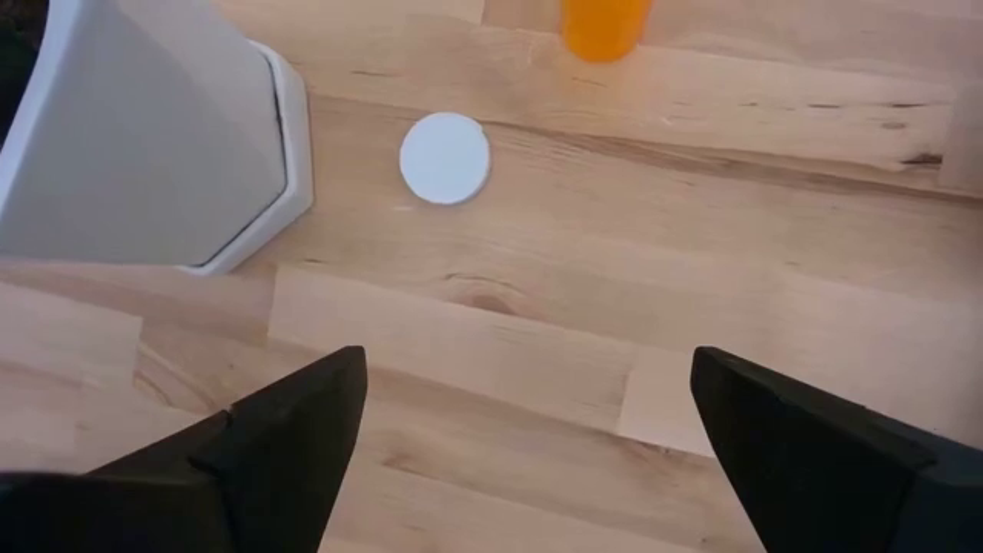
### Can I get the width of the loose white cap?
Best guess: 5 cm.

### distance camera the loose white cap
Around 25 cm.

